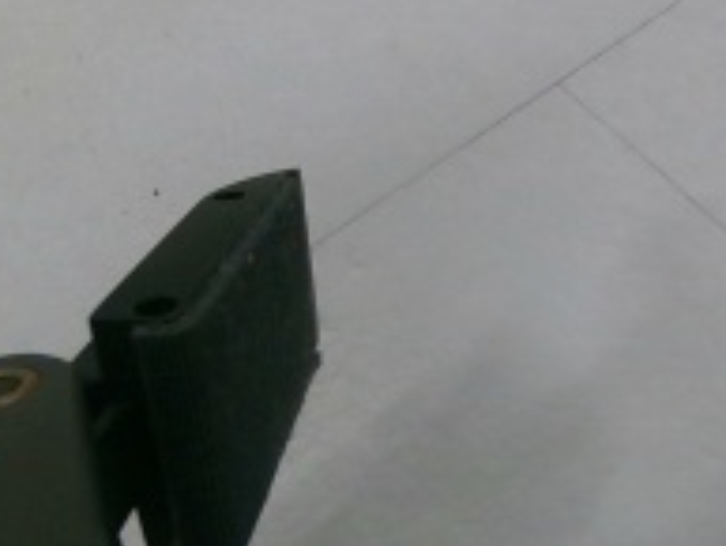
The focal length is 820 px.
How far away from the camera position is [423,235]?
0.147 meters

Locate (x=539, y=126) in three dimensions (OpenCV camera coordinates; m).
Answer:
(0.034, -0.028, 0.155)

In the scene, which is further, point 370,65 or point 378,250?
point 370,65

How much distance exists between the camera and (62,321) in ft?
0.490

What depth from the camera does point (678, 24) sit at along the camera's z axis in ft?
0.534

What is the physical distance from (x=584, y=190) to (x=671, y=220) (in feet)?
0.055

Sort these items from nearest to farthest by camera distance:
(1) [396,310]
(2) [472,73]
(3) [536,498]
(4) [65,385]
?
1. (4) [65,385]
2. (3) [536,498]
3. (1) [396,310]
4. (2) [472,73]

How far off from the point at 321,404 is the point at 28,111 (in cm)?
8.9

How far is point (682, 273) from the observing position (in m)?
0.135

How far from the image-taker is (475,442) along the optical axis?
0.126m

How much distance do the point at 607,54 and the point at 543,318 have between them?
0.062 metres

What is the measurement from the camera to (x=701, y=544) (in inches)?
4.42

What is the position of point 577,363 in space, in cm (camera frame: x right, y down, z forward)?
(3.5, 1.5, 13.0)

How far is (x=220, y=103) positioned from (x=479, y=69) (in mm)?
52

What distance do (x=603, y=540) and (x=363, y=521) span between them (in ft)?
0.119

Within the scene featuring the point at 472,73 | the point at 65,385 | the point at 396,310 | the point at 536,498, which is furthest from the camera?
the point at 472,73

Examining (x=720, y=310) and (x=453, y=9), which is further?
(x=453, y=9)

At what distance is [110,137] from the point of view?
169 millimetres

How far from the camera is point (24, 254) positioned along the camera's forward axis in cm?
15.8

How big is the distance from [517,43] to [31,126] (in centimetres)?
9.7

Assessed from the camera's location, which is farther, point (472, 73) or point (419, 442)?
point (472, 73)

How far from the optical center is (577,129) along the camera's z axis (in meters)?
0.153

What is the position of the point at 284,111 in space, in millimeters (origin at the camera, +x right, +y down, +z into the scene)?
(-15, -31, 166)
